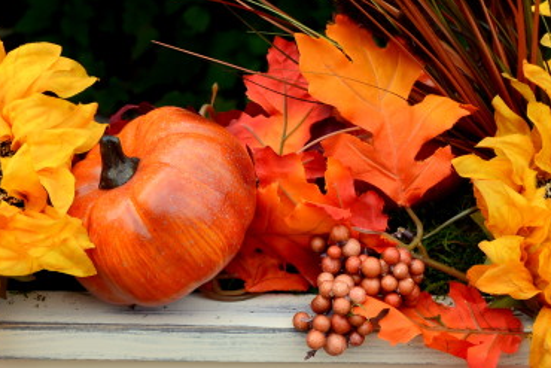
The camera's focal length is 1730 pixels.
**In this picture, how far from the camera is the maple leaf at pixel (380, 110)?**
77.4 centimeters

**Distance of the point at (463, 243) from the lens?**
80.0 centimeters

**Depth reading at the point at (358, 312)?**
72.9 centimeters

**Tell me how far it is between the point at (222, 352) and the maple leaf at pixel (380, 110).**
13.1 centimeters

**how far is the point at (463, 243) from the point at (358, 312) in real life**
9.4 centimeters

